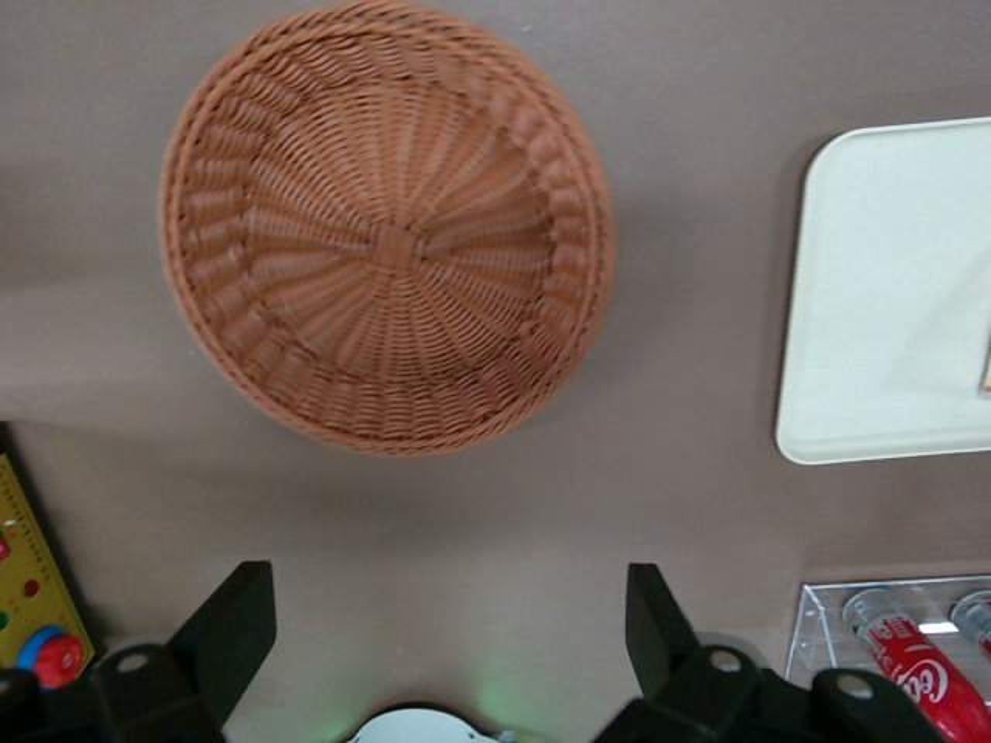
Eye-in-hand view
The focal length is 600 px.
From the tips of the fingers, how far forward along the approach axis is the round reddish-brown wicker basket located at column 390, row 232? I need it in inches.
11.0 inches.

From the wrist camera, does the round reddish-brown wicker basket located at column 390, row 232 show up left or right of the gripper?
Left.

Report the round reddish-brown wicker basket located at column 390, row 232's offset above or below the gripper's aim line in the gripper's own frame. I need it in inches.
Up: 4.4 inches.

